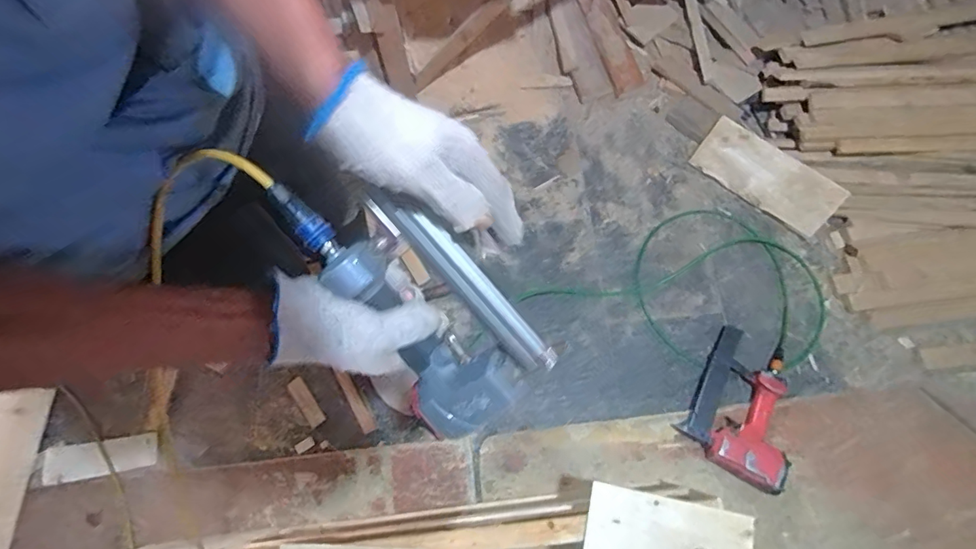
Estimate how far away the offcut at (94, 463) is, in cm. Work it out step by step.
Edge pixels: (41, 468), (158, 450)
Actual size ≈ 28.8 cm
Size in pixels = √((158 − 41)² + (468 − 450)²) = 118 px
Focal length ≈ 480 px
Depth = focal length × actual size ÷ size in pixels = 480 × 28.8 ÷ 118 = 117.2 cm
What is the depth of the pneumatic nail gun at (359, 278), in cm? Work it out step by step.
Edge pixels: (270, 185), (485, 425)
Actual size ≈ 27.6 cm
Size in pixels = √((485 − 270)² + (425 − 185)²) = 322 px
Depth = focal length × actual size ÷ size in pixels = 480 × 27.6 ÷ 322 = 41.1 cm
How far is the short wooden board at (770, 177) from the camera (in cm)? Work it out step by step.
Edge pixels: (704, 138), (830, 216)
Actual size ≈ 39.5 cm
Size in pixels = √((830 − 704)² + (216 − 138)²) = 148 px
Depth = focal length × actual size ÷ size in pixels = 480 × 39.5 ÷ 148 = 128.1 cm
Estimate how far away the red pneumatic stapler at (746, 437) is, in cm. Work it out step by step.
Edge pixels: (780, 353), (722, 469)
Actual size ≈ 29.4 cm
Size in pixels = √((780 − 722)² + (469 − 353)²) = 130 px
Depth = focal length × actual size ÷ size in pixels = 480 × 29.4 ÷ 130 = 108.6 cm
